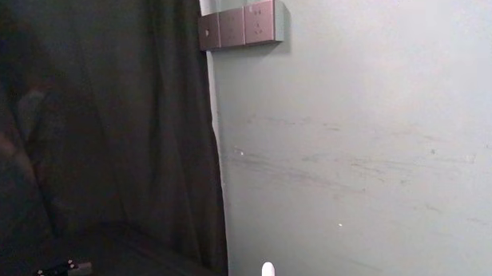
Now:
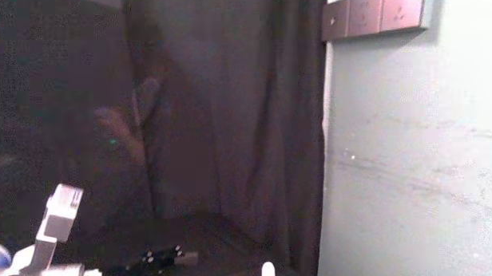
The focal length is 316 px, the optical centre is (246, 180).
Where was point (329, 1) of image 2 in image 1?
[202, 14]
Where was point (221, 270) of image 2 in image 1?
[124, 275]
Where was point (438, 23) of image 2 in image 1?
[289, 37]
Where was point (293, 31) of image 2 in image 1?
[173, 42]
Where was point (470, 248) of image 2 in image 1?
[335, 220]
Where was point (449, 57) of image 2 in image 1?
[300, 65]
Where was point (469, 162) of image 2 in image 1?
[325, 150]
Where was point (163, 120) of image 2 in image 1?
[49, 136]
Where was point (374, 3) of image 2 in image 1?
[238, 19]
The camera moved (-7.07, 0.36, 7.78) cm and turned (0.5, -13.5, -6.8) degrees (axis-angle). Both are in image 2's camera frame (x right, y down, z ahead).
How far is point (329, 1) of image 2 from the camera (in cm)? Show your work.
Match in image 1: (202, 14)
Lens distortion: small
With the camera's turn undone = (202, 14) rotated by (-0.5, 13.5, 6.8) degrees = (296, 18)
Shift in x = 296 − 329 = -33 px
Pixels from centre = 296 − 246 = 50 px
Depth = (focal length × move right − pixels from centre × move ahead) / shift = (316 × (-7.07) − 50 × 7.78) / (-33) = (-2234.12 − 389) / (-33) = -2623.12 / (-33) = 79.5 cm
